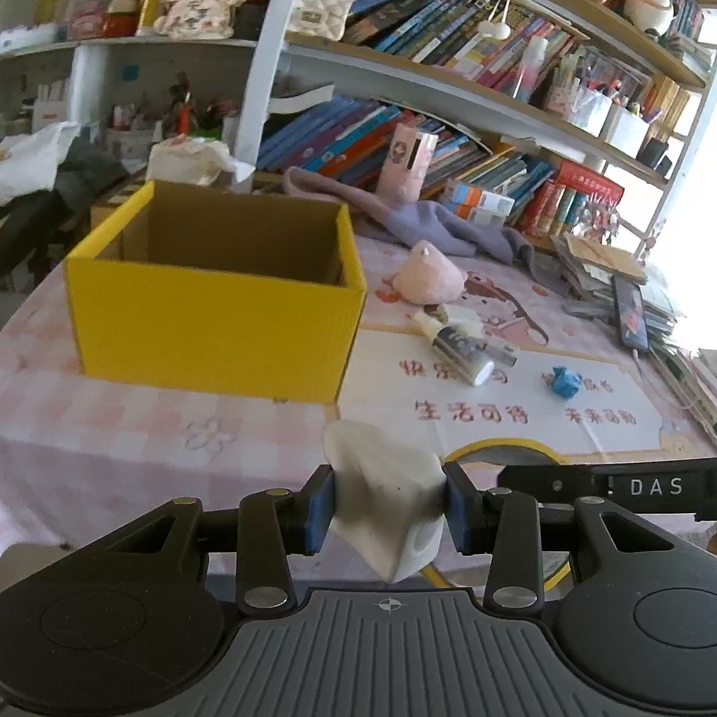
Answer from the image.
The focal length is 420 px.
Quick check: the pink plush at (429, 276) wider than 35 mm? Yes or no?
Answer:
yes
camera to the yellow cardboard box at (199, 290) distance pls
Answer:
About 0.282 m.
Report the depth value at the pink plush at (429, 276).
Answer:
The camera is 0.537 m from the pink plush at (429, 276).
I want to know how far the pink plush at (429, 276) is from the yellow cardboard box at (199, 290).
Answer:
The distance is about 0.323 m.
